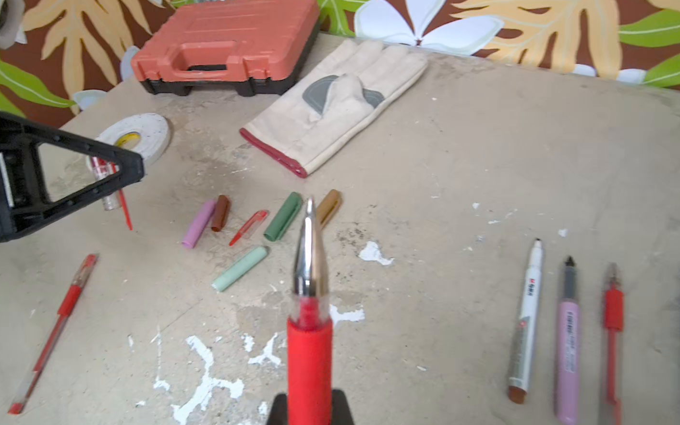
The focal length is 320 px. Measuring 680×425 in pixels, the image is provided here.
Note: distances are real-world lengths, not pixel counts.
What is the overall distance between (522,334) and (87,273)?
0.410 meters

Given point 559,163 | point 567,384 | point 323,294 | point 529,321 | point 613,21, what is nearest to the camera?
point 323,294

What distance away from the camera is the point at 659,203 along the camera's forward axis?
321 mm

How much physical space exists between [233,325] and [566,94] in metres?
0.439

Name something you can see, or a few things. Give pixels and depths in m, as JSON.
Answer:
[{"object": "grey table", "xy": [439, 167], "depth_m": 0.367}, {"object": "uncapped red rubber-gripped stick pen", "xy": [309, 341], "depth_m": 0.069}]

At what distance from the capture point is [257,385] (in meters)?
0.246

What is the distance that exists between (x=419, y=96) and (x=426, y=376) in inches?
12.67

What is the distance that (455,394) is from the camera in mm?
237

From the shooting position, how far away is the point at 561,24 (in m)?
0.447

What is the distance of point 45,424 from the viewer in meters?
0.235

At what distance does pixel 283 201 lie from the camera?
357 millimetres

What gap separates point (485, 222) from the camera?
0.322m

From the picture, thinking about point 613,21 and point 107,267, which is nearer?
point 107,267

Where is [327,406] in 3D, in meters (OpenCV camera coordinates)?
(-0.003, 0.042, 0.072)

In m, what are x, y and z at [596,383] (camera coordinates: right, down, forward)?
(0.172, 0.109, 0.238)

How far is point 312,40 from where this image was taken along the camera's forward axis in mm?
530

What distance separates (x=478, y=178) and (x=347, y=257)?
0.157 metres

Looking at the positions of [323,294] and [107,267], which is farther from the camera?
[107,267]
